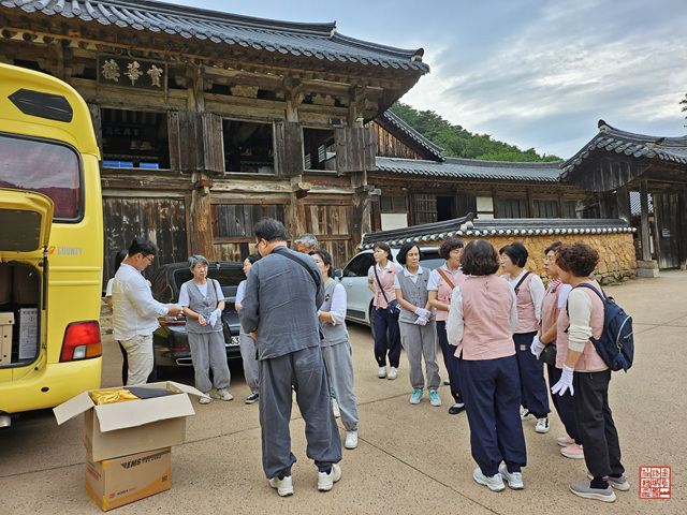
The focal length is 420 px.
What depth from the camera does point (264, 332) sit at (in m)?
2.75

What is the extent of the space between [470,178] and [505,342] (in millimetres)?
12828

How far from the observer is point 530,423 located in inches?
147

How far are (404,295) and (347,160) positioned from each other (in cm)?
691

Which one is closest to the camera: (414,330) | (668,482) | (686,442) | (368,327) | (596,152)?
(668,482)

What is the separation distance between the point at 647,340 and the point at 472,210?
975 cm

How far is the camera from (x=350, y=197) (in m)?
11.0

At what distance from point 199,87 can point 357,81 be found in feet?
12.1

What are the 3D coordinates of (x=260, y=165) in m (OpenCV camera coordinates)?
(-2.75, -3.03, 13.89)

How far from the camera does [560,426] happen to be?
360cm

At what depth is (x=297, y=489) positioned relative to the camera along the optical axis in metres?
2.75

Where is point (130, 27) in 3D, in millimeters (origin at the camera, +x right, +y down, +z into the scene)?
(-3683, -3980, 7270)

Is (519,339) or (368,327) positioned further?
(368,327)

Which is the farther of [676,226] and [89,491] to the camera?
[676,226]

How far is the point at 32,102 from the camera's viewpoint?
10.9ft

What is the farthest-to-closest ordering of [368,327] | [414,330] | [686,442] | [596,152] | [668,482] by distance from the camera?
[596,152] → [368,327] → [414,330] → [686,442] → [668,482]

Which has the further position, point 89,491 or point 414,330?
point 414,330

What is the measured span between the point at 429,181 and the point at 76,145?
1224 cm

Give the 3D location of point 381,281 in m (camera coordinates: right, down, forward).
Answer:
(0.48, 0.30, 5.29)

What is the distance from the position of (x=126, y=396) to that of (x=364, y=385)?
289 centimetres

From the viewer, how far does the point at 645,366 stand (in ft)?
16.7

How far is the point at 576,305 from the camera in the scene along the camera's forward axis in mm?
2498

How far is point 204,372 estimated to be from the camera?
4.56m
